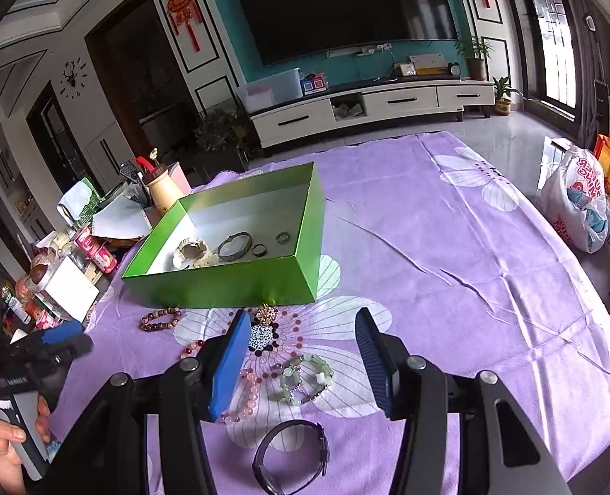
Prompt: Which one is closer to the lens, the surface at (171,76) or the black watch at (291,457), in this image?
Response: the black watch at (291,457)

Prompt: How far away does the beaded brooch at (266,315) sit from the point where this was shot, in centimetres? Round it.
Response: 27 cm

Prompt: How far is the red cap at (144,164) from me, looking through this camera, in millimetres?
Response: 452 mm

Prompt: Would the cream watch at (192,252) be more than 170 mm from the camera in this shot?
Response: yes

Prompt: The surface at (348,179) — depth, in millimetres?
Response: 451 mm

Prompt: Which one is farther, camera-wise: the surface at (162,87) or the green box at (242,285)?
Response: the surface at (162,87)

